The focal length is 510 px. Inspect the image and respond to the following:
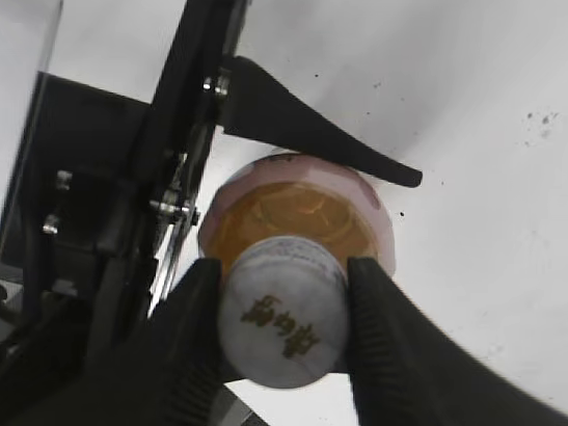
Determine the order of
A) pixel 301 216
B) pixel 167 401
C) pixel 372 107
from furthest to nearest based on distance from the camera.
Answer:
pixel 372 107, pixel 301 216, pixel 167 401

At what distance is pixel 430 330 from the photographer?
8.7cm

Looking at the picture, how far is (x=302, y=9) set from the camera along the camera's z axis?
29.9 centimetres

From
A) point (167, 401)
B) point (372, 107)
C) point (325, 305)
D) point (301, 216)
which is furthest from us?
point (372, 107)

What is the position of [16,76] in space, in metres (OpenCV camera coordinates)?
(-0.044, -0.023, 0.085)

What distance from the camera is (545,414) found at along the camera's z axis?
6.5cm

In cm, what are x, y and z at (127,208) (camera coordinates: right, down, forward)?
(-4.1, -0.1, 13.4)

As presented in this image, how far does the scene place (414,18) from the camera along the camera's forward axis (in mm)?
295

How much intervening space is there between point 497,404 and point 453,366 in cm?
1.1

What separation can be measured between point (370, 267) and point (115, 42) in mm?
262

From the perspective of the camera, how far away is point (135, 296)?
0.167 m

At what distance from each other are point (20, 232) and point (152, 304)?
0.052 metres

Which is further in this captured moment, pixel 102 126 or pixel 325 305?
pixel 102 126

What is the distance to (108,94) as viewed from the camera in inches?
5.86

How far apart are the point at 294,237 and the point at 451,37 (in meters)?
0.234

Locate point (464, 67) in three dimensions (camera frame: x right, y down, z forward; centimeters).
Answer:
(10.7, -8.6, 29.8)

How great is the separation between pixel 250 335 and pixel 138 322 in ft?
0.263

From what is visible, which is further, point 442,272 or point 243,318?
point 442,272

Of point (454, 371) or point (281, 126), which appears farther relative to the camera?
point (281, 126)

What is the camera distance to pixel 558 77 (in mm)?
295

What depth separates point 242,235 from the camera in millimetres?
142

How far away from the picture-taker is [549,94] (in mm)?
297

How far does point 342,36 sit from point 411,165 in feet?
0.291
